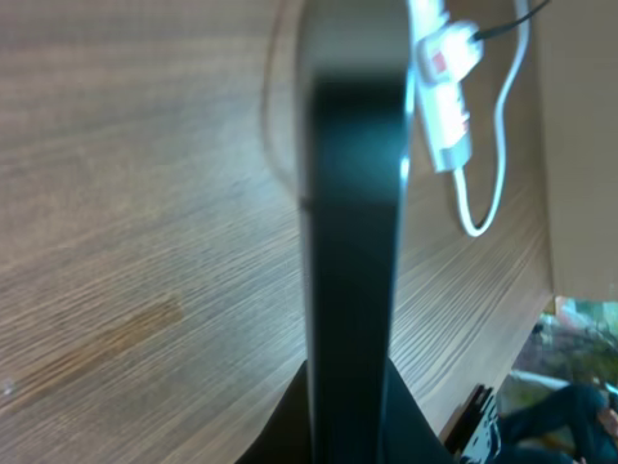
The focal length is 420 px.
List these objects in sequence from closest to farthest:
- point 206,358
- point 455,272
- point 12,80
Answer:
point 12,80 < point 206,358 < point 455,272

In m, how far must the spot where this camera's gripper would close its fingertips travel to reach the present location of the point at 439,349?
0.452

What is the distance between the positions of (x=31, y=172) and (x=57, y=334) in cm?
8.1

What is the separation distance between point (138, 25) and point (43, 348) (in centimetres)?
17.8

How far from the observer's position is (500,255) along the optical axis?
0.626 meters

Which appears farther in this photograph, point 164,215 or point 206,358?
point 206,358

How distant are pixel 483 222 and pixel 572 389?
58.02 inches

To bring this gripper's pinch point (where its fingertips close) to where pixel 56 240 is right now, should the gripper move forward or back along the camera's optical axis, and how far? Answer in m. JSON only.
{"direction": "forward", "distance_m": 0.123}

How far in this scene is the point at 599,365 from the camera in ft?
6.694

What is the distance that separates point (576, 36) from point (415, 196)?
49.7 cm

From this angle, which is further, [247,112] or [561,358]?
[561,358]

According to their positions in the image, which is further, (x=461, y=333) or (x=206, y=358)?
(x=461, y=333)

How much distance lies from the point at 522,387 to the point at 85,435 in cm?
255.6

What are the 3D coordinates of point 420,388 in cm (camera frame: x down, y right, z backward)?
(18.3, 13.0, -47.5)

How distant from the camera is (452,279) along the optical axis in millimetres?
517

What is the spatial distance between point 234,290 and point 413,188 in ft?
0.786

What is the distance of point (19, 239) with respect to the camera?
8.19 inches

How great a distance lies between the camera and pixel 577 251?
795 millimetres

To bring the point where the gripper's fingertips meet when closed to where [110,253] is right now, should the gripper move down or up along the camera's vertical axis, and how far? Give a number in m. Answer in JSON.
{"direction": "up", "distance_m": 0.022}

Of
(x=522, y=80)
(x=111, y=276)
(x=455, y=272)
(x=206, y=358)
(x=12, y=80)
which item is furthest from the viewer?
(x=522, y=80)

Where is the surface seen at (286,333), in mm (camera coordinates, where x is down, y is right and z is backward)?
(78, -17, -326)

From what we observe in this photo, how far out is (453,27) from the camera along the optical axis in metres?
0.390

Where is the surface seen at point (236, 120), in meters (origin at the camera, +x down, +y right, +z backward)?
(-0.075, -0.048, -0.287)

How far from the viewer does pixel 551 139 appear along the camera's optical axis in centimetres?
74.9

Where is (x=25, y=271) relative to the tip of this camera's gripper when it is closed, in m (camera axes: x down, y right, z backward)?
(-0.015, -0.142, -0.115)

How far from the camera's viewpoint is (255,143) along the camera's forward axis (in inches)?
11.76

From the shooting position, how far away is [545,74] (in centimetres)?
71.6
